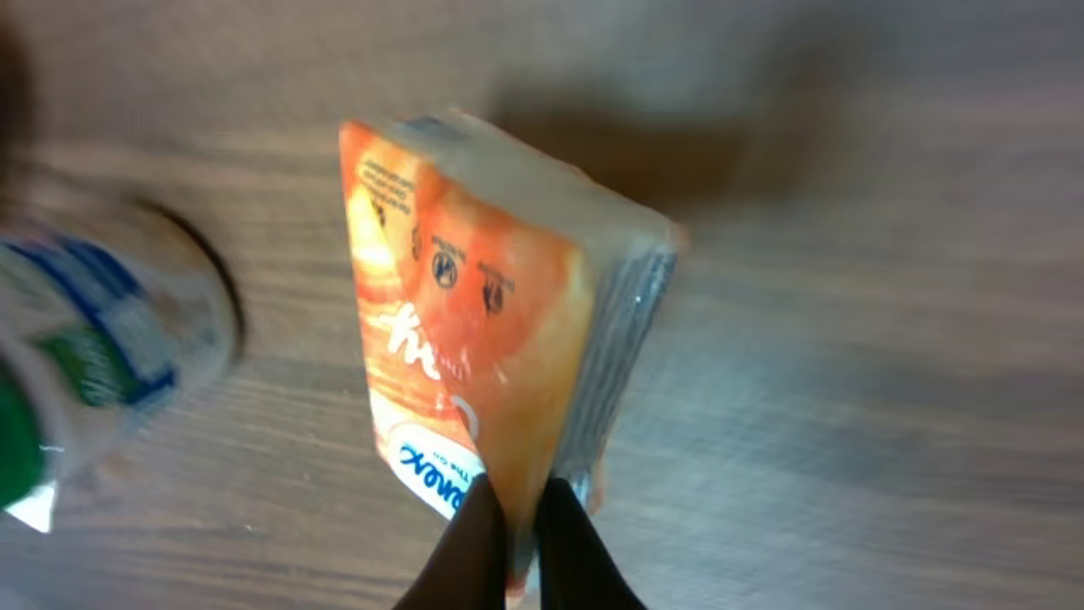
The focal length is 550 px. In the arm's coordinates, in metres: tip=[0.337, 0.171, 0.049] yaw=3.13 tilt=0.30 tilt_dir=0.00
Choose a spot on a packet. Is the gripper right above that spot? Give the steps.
Packet: pixel (514, 261)
Going straight down, the gripper lands at: (601, 351)
Error right in the picture ≈ -0.003 m
Error up in the picture ≈ 0.045 m
Picture right, in the arm's axes = (cos(yaw), sin(yaw)) = (cos(3.13), sin(3.13)) = (-1.000, 0.012)
Picture up, in the arm's axes = (-sin(yaw), cos(yaw)) = (-0.012, -1.000)
Move = error right × picture right + error up × picture up = -0.003 × (-1.000, 0.012) + 0.045 × (-0.012, -1.000) = (0.002, -0.045) m
Target = tip + move = (0.337, 0.171) + (0.002, -0.045) = (0.339, 0.126) m
Length of the move = √(0.002² + (-0.045)²) = 0.045 m
Lined up (within 0.02 m)? 0.045 ≥ 0.02, so no
